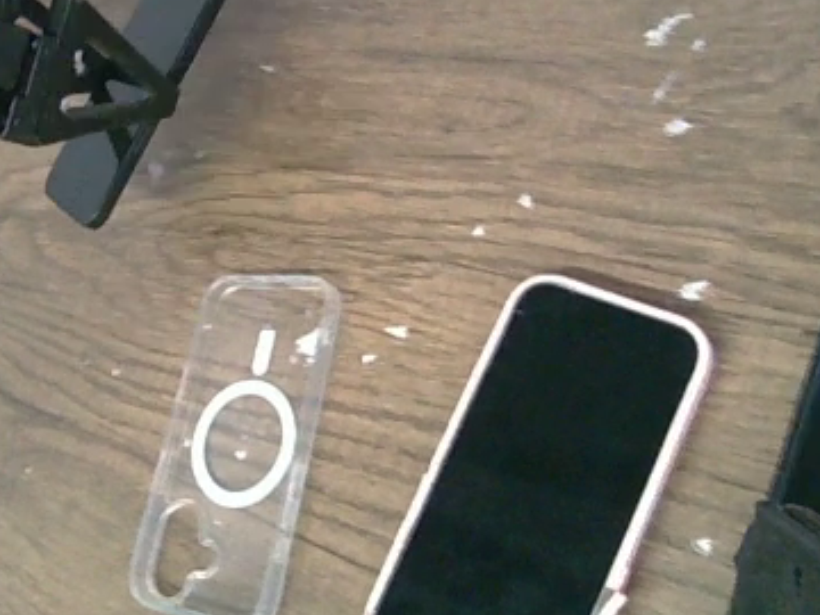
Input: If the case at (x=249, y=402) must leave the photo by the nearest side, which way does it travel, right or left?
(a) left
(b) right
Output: (a) left
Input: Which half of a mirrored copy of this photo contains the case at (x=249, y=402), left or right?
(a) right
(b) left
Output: (a) right
